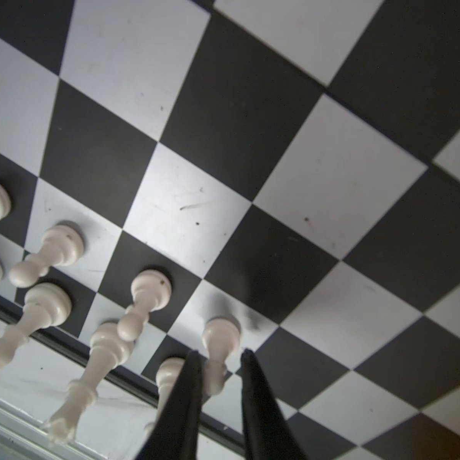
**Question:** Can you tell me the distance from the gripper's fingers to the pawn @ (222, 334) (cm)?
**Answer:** Distance from the claw tips to the pawn @ (222, 334) is estimated at 1.1 centimetres.

